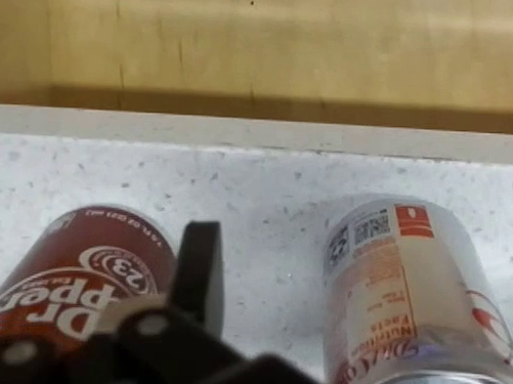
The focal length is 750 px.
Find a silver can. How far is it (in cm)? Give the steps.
Position in the image: (416, 305)
Edge pixels: (323, 313), (493, 296)
Size in the image = √((493 − 323)² + (313 − 296)²) = 171 px
Actual size ≈ 5.3 cm
Distance from the camera = focal length × actual size / size in the image = 750 × 5.3 / 171 = 23.2 cm
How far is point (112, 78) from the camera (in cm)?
42.9
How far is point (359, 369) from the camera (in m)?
0.20
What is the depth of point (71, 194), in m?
0.28
